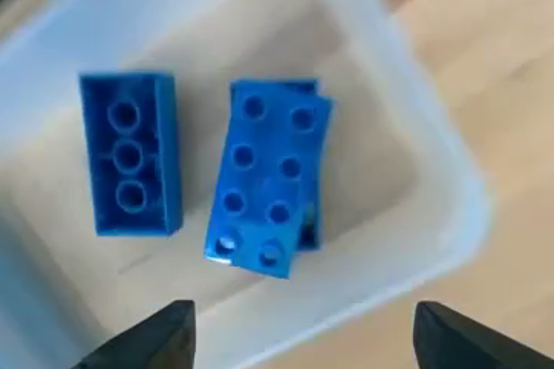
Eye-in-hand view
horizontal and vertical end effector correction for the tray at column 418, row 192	Right by 5.2 cm / up by 0.4 cm
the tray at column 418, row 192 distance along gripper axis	10.5 cm
